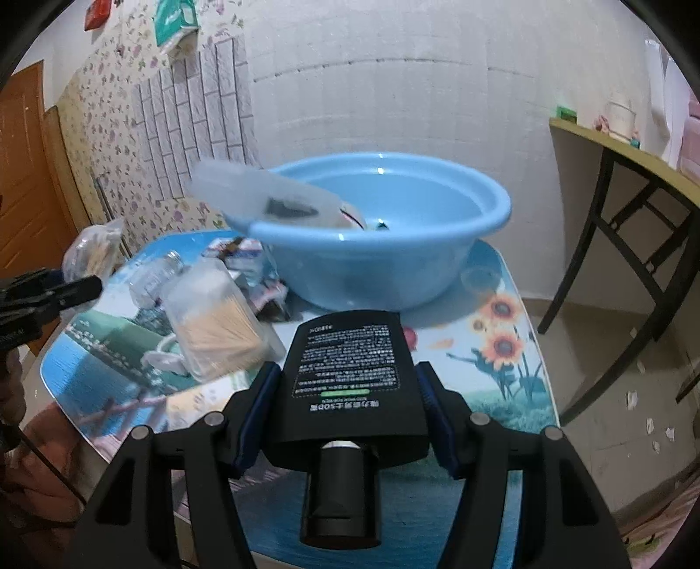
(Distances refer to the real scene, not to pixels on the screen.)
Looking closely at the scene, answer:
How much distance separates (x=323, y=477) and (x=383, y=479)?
0.08 meters

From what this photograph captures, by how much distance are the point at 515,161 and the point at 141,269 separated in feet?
3.01

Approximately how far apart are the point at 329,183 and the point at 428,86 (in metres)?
0.51

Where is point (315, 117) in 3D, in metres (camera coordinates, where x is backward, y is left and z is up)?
(-0.656, 0.092, 0.522)

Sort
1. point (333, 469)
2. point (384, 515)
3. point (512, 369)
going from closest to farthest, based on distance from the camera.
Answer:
point (333, 469) < point (384, 515) < point (512, 369)

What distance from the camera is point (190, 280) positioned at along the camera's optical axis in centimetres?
18.7

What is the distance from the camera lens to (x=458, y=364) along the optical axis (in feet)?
0.58

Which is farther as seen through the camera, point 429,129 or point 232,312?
point 429,129

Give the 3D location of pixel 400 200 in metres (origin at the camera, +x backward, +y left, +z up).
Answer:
(-0.318, -0.067, 0.120)

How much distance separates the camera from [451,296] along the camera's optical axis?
0.24m

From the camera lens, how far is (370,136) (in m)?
0.67

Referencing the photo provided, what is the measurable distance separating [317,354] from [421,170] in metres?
0.28

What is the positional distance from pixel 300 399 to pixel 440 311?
0.17 m

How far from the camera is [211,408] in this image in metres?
0.14

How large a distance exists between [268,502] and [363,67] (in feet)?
2.76

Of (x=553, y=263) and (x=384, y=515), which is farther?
(x=553, y=263)

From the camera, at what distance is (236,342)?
17.2 cm

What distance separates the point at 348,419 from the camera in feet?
0.27

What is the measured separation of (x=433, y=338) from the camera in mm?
200

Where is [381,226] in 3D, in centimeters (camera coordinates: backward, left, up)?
(-32.4, -4.3, 8.7)

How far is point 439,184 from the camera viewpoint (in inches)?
11.04

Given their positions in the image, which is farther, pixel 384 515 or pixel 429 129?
pixel 429 129

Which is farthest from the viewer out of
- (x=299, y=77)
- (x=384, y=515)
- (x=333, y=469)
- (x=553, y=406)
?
(x=299, y=77)
